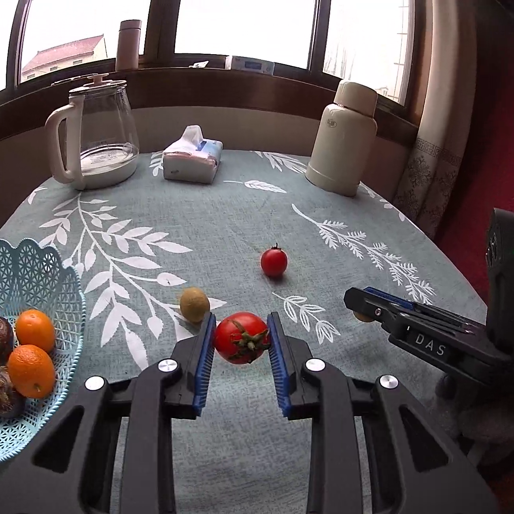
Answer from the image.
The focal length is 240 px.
Q: Judging by the image, how wide do you think the small red tomato is? Measure in cm. Digits only.
A: 3.2
Q: Of the two, the tissue pack and the small red tomato, which is closest to the camera?
A: small red tomato
Q: Which is closer to where the photo was taken from, the cream thermos or the grey-green leaf-print tablecloth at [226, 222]?
A: grey-green leaf-print tablecloth
